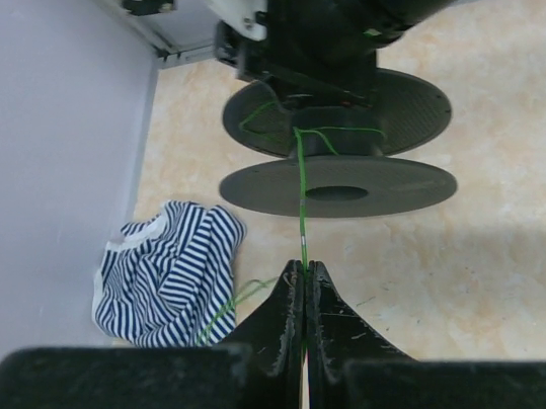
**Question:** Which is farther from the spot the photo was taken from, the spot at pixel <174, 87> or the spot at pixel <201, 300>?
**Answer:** The spot at pixel <174, 87> is more distant.

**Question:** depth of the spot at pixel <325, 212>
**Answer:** Approximately 41.9 centimetres.

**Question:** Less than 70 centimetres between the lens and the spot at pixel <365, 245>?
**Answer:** yes

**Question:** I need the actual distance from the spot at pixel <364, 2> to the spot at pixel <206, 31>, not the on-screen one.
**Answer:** Approximately 63.6 centimetres.

